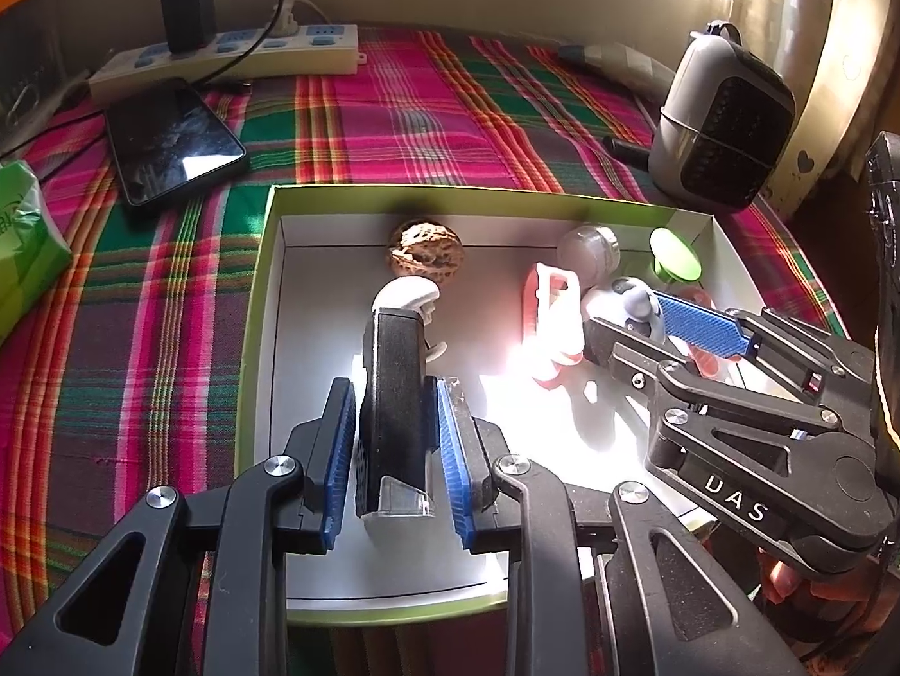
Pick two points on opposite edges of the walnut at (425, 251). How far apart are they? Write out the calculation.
True size: about 2.9 cm
Endpoints: (391, 243), (462, 260)
Size in the image = sqrt((462 - 391)^2 + (260 - 243)^2) = 73 px
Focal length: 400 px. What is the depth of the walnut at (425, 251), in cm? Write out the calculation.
Distance = focal length * true size / size in the image = 400 * 2.9 / 73 = 15.9 cm
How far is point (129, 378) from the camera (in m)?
0.130
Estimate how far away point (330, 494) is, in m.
0.074
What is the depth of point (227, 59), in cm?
26.4
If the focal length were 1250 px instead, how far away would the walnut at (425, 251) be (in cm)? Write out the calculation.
Distance = focal length * true size / size in the image = 1250 * 2.9 / 73 = 49.7 cm
